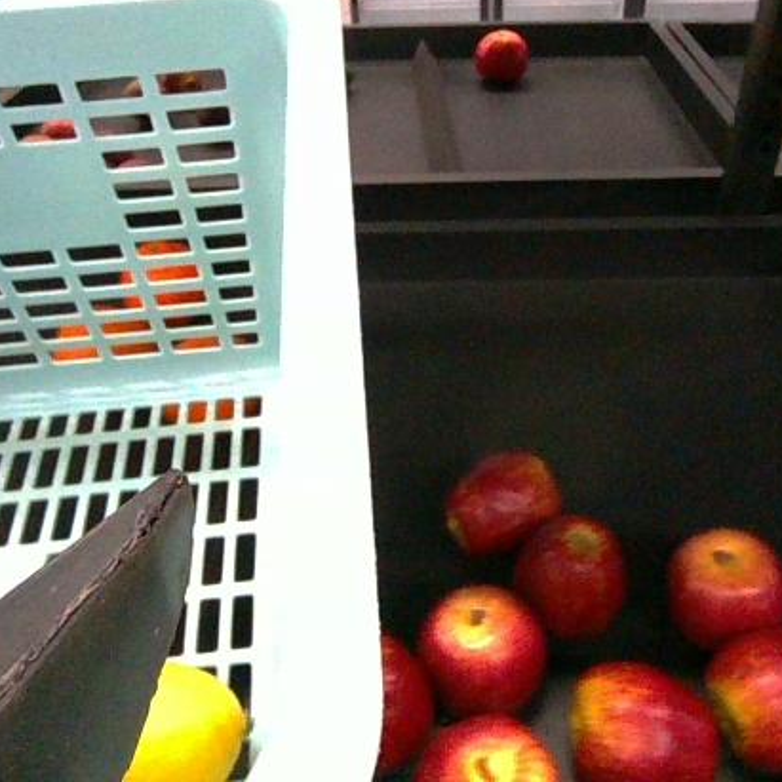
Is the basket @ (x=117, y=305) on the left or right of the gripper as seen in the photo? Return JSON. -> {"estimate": "left"}
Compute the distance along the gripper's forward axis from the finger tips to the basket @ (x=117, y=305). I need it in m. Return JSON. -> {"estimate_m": 0.245}
